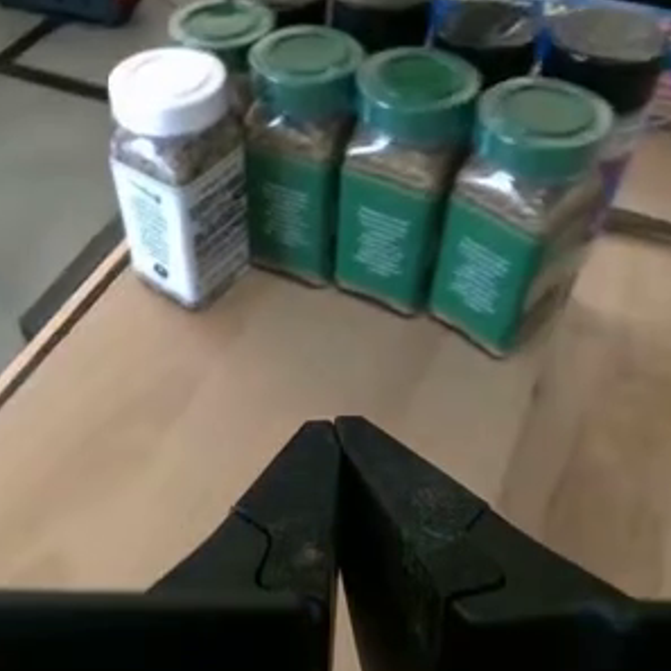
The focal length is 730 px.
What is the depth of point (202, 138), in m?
0.282
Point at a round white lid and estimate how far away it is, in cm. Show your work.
Pixel: (170, 80)
Opposite edges: (109, 92), (224, 92)
Size in pixels = 224 - 109 = 115 px
True size ~ 4.3 cm
Depth = focal length * true size / size in pixels = 730 * 4.3 / 115 = 27.3 cm
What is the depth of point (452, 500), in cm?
7.6
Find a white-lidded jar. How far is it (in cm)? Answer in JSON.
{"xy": [179, 134], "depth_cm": 27.2}
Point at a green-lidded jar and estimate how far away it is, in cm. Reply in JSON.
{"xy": [520, 215], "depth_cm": 26.2}
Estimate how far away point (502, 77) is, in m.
0.292
